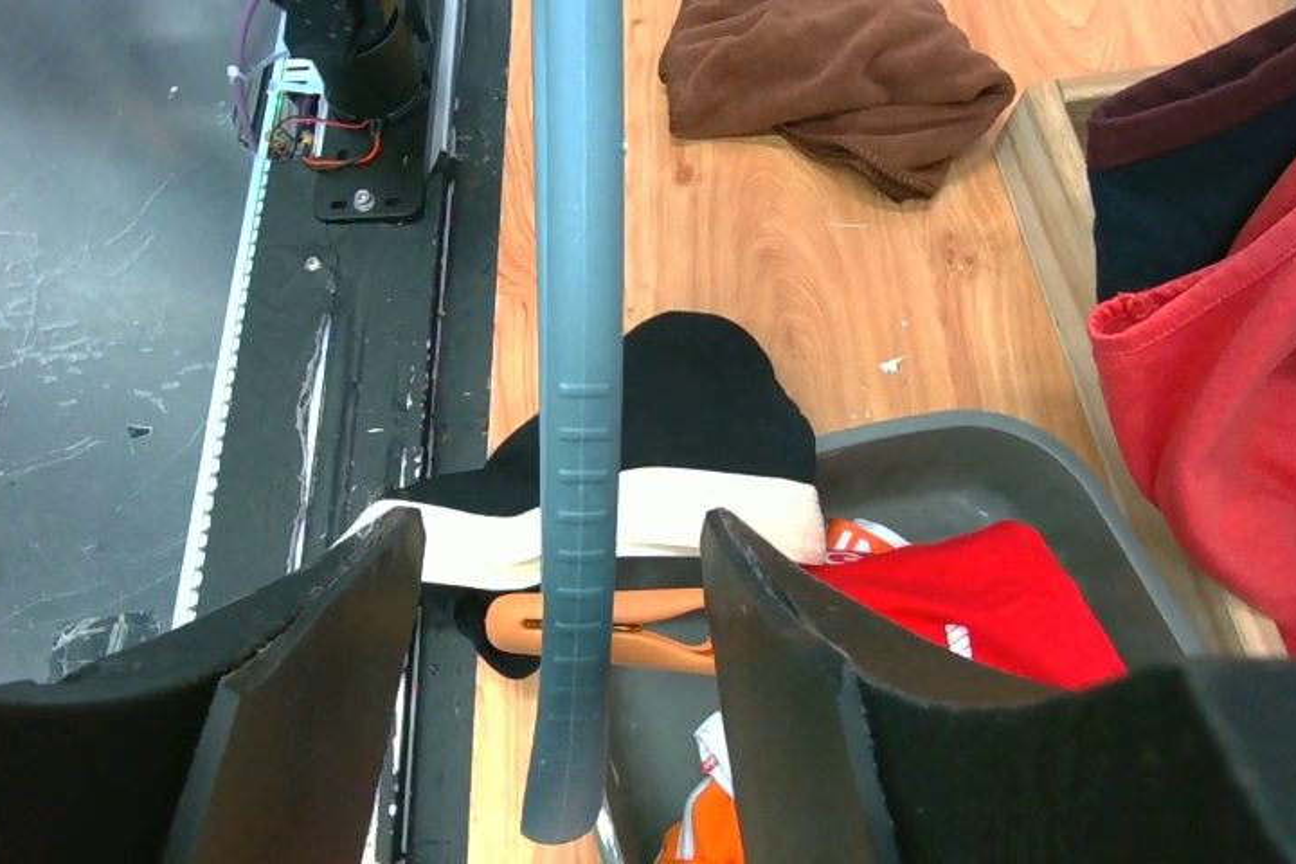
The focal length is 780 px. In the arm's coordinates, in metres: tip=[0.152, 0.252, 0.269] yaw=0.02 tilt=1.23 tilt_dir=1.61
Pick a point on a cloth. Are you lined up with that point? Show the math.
Cloth: pixel (836, 72)
Where the gripper would land, going straight down: (561, 529)
Gap right in the picture ≈ 0.136 m
Gap up in the picture ≈ 0.316 m
Picture right, in the arm's axes = (cos(yaw), sin(yaw)) = (cos(0.02), sin(0.02)) = (1.000, 0.020)
Picture up, in the arm's axes = (-sin(yaw), cos(yaw)) = (-0.020, 1.000)
Move = gap right · picture right + gap up · picture up = 0.136 · (1.000, 0.020) + 0.316 · (-0.020, 1.000) = (0.130, 0.319) m
Target = tip + move = (0.152, 0.252) + (0.130, 0.319) = (0.282, 0.571) m
Length of the move = √(0.130² + 0.319²) = 0.344 m
Lined up (within 0.02 m)? 0.344 ≥ 0.02, so no
